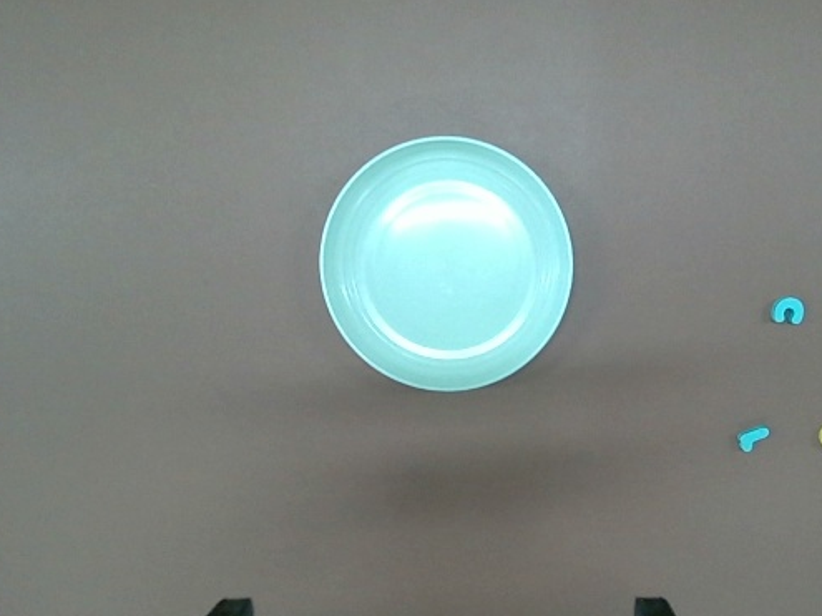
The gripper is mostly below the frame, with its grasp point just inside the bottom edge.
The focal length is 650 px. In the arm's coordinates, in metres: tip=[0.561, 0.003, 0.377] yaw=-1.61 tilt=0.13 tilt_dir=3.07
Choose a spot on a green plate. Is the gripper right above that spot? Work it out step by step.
Green plate: pixel (445, 258)
Going straight down, the gripper lands at: (475, 348)
Error right in the image ≈ -0.023 m
Error up in the image ≈ 0.073 m
Image right, in the arm's axes = (cos(yaw), sin(yaw)) = (cos(-1.61), sin(-1.61)) = (-0.039, -0.999)
Image up, in the arm's axes = (-sin(yaw), cos(yaw)) = (0.999, -0.039)
Move = error right × image right + error up × image up = -0.023 × (-0.039, -0.999) + 0.073 × (0.999, -0.039) = (0.074, 0.020) m
Target = tip + move = (0.561, 0.003) + (0.074, 0.020) = (0.635, 0.023) m
Length of the move = √(0.074² + 0.020²) = 0.077 m
Lined up (within 0.02 m)? 0.077 ≥ 0.02, so no
